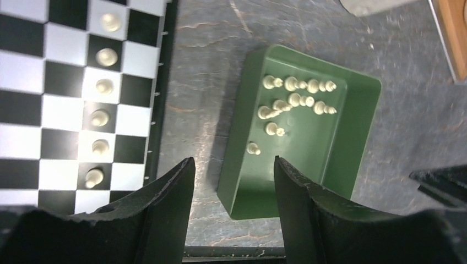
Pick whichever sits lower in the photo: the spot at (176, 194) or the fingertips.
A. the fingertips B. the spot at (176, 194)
B
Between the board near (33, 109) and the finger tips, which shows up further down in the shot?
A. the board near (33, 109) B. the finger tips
B
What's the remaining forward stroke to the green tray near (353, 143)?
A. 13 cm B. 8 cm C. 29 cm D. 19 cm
A
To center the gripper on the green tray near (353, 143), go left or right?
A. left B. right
B
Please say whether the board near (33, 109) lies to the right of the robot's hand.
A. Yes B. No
B
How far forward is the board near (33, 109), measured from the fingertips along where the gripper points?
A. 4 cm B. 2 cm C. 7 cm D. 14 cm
C
